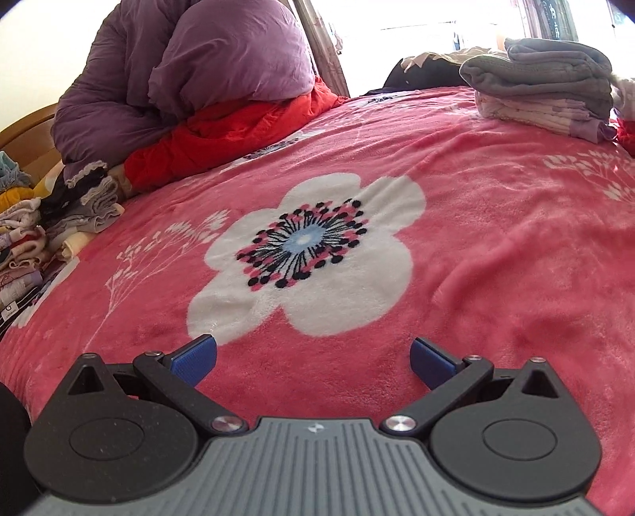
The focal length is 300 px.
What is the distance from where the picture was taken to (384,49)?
2547mm

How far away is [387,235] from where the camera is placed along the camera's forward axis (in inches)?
9.04

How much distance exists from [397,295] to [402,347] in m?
0.039

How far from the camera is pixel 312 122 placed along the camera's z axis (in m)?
0.725

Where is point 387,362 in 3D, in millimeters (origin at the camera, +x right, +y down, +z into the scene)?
(39, 50, 147)

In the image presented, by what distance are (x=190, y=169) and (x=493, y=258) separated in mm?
629

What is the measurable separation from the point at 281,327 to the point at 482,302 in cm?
12.6

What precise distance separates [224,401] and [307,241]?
6.03 inches

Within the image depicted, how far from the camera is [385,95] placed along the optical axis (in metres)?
0.826

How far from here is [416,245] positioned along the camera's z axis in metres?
0.209

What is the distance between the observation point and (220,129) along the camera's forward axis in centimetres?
59.8

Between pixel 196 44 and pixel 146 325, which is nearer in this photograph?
pixel 146 325

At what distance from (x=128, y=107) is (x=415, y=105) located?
79.1 cm

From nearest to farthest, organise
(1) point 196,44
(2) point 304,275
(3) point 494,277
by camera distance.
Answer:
(3) point 494,277 → (2) point 304,275 → (1) point 196,44

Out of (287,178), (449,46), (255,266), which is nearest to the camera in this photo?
(255,266)

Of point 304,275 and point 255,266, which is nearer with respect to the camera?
point 304,275

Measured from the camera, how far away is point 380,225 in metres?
0.243

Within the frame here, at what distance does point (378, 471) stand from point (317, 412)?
4.00 inches

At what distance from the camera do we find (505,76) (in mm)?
313

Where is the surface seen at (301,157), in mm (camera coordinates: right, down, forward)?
(-19, -171, 437)

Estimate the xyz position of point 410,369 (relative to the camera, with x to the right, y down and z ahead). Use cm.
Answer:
(4.9, 5.2, 13.9)

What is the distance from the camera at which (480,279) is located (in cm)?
16.3

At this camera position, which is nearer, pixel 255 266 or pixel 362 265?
pixel 362 265
